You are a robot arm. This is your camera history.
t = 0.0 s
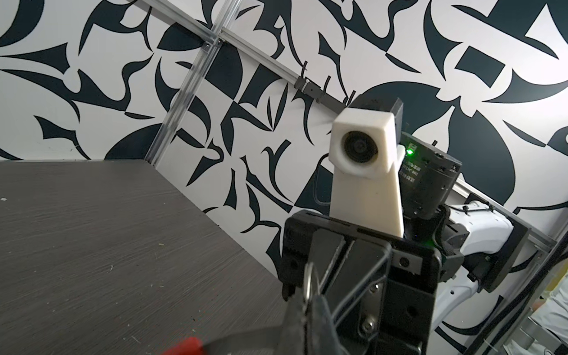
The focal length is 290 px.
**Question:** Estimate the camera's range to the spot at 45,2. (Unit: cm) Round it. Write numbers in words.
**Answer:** Fifty-four centimetres

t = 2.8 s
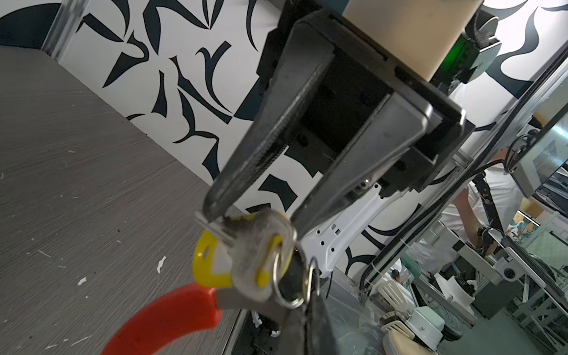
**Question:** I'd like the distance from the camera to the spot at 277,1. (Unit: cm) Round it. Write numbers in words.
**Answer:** Sixty-five centimetres

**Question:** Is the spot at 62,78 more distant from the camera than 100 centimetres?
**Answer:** No

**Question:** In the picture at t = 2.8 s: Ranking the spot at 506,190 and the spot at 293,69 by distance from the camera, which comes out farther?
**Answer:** The spot at 506,190

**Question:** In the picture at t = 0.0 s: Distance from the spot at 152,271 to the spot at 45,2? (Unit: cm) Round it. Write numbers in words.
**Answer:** Fifty centimetres

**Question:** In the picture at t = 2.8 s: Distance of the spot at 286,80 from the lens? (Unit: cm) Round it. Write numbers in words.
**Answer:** Eleven centimetres

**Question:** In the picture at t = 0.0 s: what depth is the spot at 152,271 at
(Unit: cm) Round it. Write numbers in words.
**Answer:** Fifty-nine centimetres

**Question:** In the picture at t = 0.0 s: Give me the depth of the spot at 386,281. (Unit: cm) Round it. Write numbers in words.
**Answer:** Eighteen centimetres

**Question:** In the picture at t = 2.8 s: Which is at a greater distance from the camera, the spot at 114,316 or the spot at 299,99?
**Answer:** The spot at 114,316

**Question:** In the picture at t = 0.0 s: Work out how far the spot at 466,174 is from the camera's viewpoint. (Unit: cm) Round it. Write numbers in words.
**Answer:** Sixty-eight centimetres

